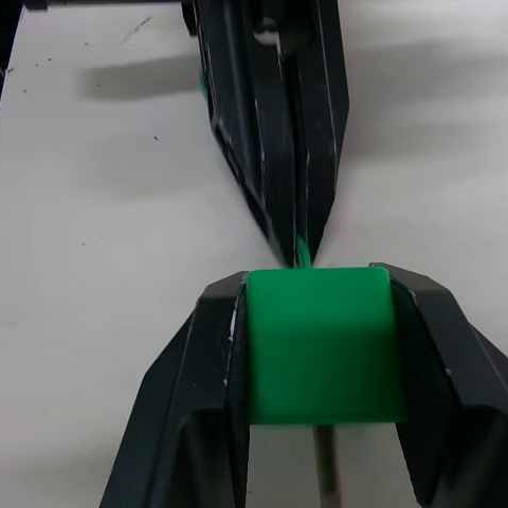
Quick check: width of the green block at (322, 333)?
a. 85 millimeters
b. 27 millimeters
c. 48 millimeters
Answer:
b.
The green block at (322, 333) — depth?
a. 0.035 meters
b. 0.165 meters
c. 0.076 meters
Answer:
c.
